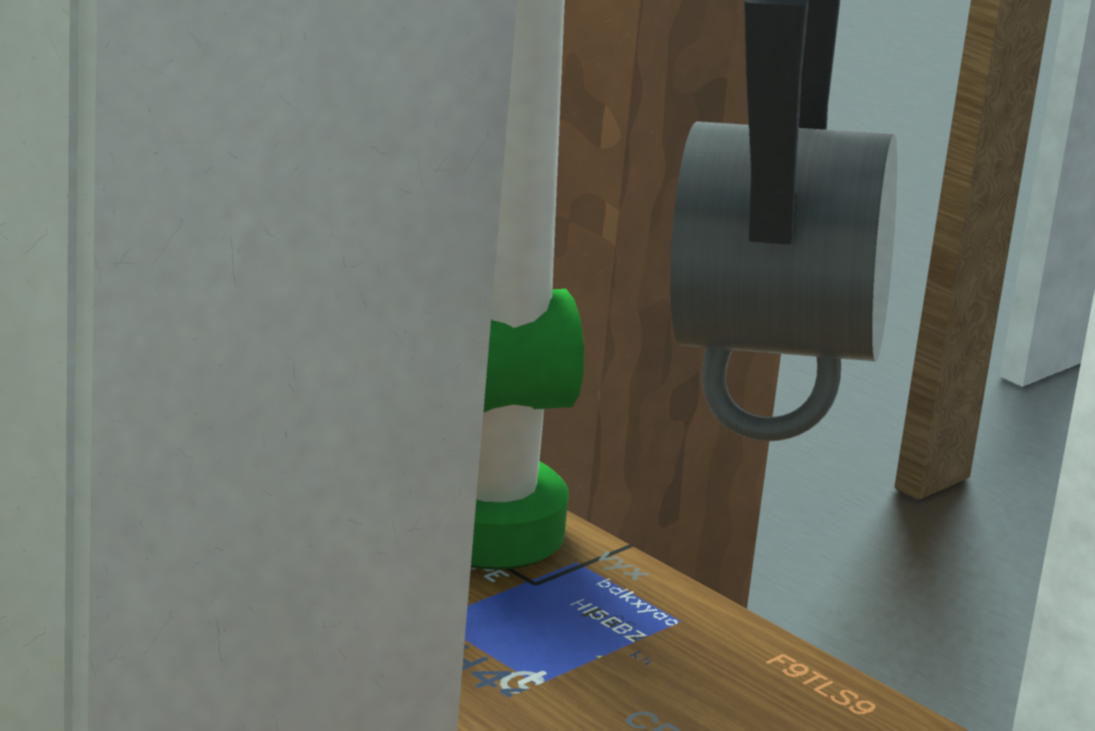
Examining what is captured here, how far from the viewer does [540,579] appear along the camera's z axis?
56.02 inches

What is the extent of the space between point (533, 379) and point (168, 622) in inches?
19.92

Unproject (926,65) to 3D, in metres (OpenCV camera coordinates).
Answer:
(0.805, -0.638, 5.434)

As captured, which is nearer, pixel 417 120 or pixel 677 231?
pixel 417 120

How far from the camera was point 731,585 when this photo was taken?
114.01 inches

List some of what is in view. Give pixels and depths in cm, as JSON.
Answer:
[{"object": "mug", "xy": [783, 282], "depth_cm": 98.9}]

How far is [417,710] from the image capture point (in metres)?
1.043

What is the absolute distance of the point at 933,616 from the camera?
325.1cm

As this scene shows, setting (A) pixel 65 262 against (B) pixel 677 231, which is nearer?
(A) pixel 65 262

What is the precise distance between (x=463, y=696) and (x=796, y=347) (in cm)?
36.9

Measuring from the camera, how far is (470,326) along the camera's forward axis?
98.5 cm

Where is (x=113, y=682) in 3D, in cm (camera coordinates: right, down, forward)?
(-15.3, 11.1, 89.9)

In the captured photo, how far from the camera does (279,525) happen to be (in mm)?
938

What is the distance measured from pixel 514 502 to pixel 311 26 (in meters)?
0.601

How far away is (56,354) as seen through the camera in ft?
2.773

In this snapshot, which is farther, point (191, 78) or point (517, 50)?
point (517, 50)

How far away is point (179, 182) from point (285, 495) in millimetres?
145

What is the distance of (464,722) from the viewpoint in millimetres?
1283
